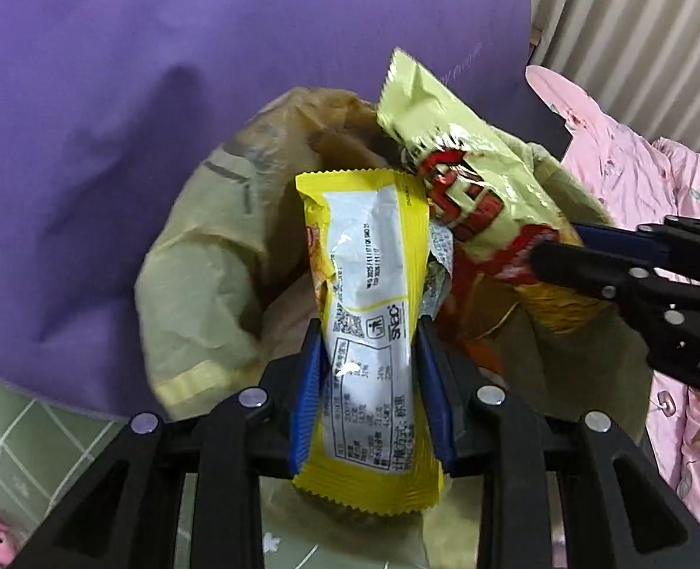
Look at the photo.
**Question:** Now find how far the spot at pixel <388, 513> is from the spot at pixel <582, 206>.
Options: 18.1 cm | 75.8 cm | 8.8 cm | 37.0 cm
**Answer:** 18.1 cm

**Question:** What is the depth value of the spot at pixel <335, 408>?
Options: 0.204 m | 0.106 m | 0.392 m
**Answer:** 0.106 m

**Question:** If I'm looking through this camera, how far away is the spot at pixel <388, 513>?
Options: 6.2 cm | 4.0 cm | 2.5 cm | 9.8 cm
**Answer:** 9.8 cm

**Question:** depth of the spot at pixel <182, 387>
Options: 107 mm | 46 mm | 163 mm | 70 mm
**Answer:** 107 mm

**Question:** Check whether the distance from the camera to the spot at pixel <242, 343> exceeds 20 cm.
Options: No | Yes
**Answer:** No

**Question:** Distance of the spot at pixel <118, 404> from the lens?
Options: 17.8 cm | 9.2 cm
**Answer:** 17.8 cm

